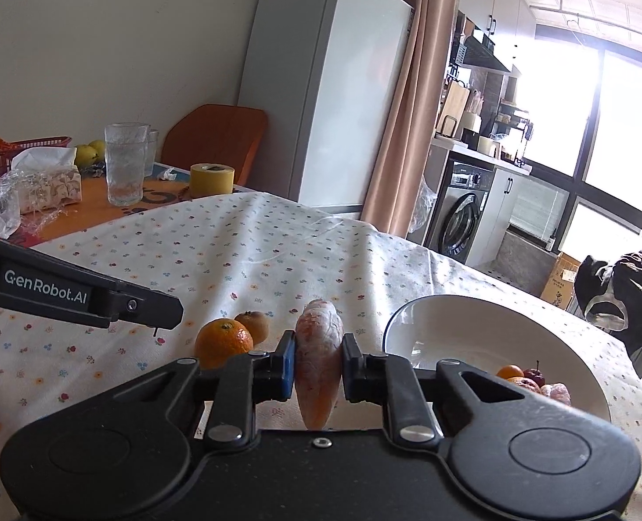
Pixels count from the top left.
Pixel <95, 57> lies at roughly 0.82m from the camera.
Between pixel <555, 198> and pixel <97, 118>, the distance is 3.04m.
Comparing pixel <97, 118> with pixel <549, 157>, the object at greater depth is pixel <549, 157>.
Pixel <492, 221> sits 2.17m from the camera.
